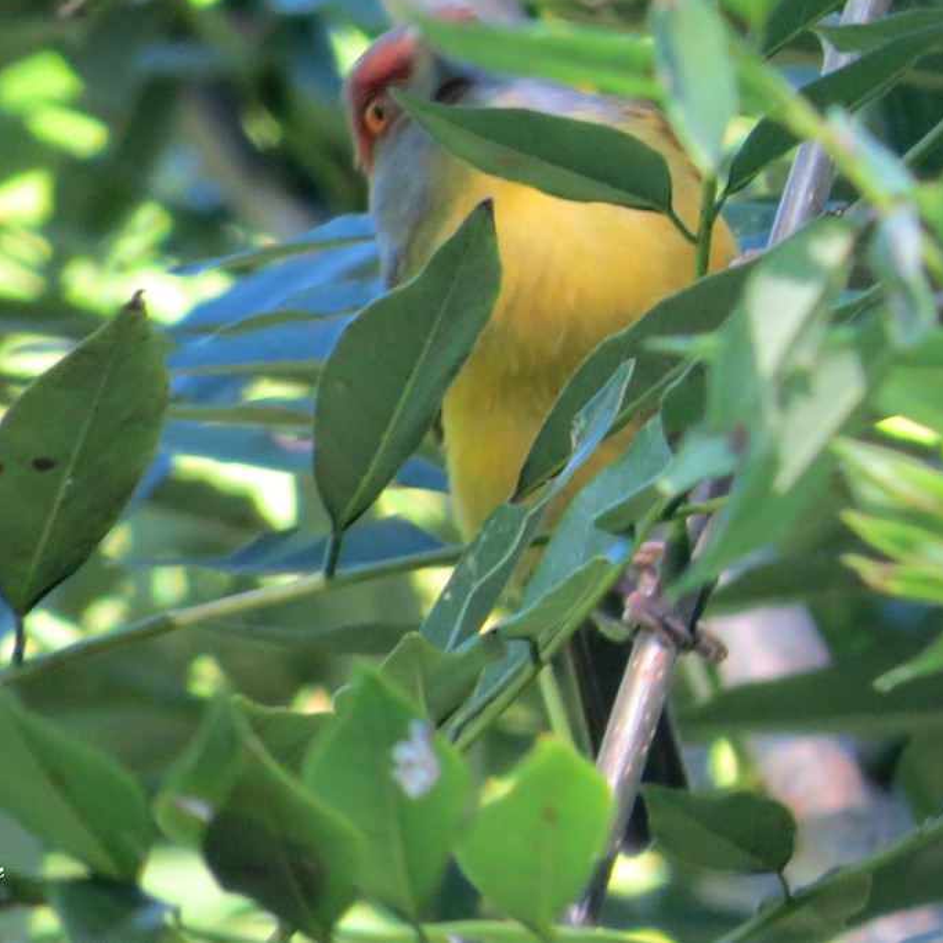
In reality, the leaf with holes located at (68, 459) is 26 millimeters wide.
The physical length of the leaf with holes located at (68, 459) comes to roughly 57 millimeters.
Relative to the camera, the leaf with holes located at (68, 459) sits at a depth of 532 millimeters.
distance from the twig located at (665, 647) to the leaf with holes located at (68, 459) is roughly 119 millimeters
